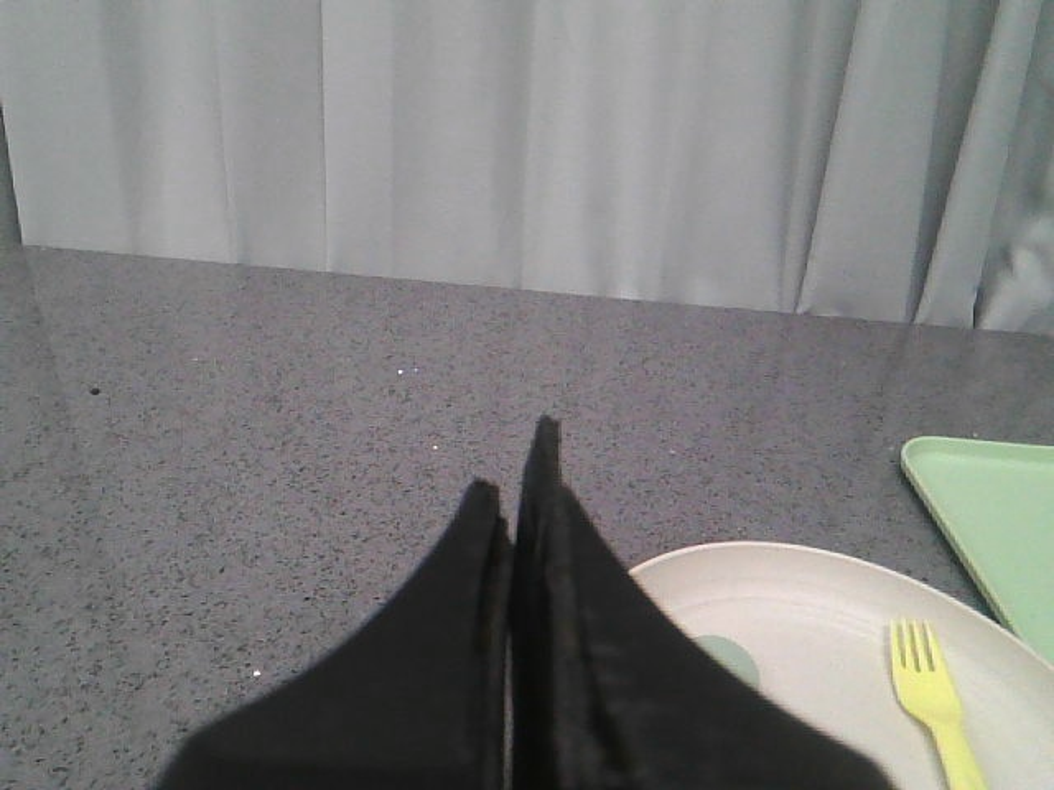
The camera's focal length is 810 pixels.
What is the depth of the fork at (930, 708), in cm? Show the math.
Physical size ~ 2.2 cm
Opposite edges: (912, 715), (958, 698)
Apparent size = sqrt((958 - 912)**2 + (715 - 698)**2) = 49 px
Depth = focal length * physical size / apparent size = 810 * 2.2 / 49 = 36.4 cm
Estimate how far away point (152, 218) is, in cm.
74.6
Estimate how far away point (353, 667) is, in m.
0.070
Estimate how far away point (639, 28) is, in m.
0.658
